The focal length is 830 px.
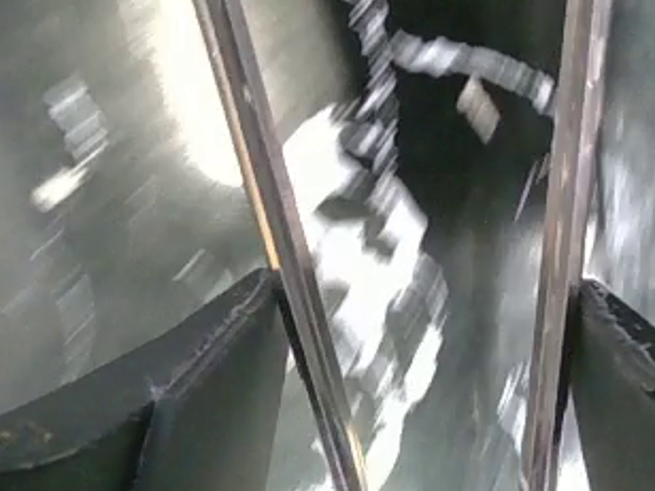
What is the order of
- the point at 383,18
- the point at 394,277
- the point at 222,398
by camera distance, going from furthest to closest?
the point at 394,277
the point at 383,18
the point at 222,398

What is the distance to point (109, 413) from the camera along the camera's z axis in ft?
0.292

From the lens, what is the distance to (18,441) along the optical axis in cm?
8.1

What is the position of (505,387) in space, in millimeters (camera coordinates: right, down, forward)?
(41, 33, 189)

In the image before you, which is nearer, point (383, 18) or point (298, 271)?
point (383, 18)

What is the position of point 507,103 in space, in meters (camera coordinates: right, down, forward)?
(0.036, -0.028, 0.162)

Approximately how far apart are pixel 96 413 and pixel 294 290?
0.320 ft

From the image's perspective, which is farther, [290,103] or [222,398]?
[290,103]

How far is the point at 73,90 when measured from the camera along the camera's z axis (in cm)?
17.3

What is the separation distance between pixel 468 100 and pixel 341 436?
8.6 centimetres

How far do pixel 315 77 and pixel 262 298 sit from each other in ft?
0.174

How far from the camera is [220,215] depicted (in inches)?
7.10

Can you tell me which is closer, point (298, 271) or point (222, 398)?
point (222, 398)

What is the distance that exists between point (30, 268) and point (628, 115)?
13.2cm

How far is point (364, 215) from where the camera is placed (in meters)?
0.176

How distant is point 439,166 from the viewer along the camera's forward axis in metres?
0.169

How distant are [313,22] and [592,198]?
6.7 centimetres

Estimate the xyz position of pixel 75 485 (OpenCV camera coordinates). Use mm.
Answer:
(-19, 18, 68)

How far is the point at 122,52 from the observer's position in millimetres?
169

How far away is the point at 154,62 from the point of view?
16.9 cm

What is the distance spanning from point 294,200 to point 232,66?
0.030 m

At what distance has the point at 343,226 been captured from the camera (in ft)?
0.582

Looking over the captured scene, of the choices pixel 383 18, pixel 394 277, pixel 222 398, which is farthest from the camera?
pixel 394 277
